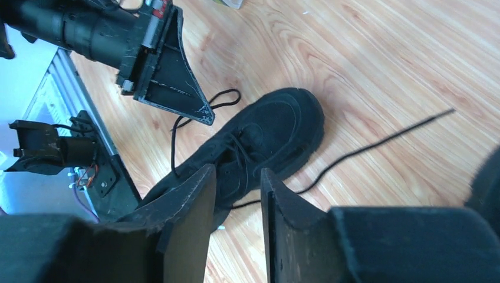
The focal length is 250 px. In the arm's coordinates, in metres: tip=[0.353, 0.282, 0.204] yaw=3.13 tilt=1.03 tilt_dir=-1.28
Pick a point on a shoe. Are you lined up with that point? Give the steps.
Shoe: at (269, 138)
Spot straight below the gripper: (312, 165)
Error right in the image ≈ -0.028 m
Error up in the image ≈ 0.030 m
Image right, in the arm's axes = (cos(yaw), sin(yaw)) = (cos(3.13), sin(3.13)) = (-1.000, 0.012)
Image up, in the arm's axes = (-sin(yaw), cos(yaw)) = (-0.012, -1.000)
Move = error right × image right + error up × image up = -0.028 × (-1.000, 0.012) + 0.030 × (-0.012, -1.000) = (0.028, -0.030) m
New position = tip + move = (0.353, 0.282) + (0.028, -0.030) = (0.381, 0.252) m
Length of the move = √(0.028² + (-0.030)²) = 0.041 m
Lined up (within 0.02 m)? 0.041 ≥ 0.02, so no
